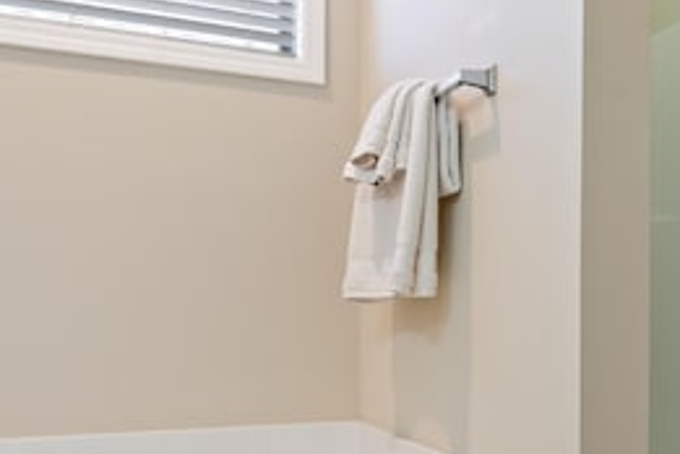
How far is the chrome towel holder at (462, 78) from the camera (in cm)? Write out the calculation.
Edges: (435, 89), (497, 88)
Actual size ≈ 12.2 cm
Apparent size = √((497 - 435)² + (89 - 88)²) = 62 px
Focal length ≈ 790 px
Depth = focal length · actual size / apparent size = 790 · 12.2 / 62 = 155.5 cm
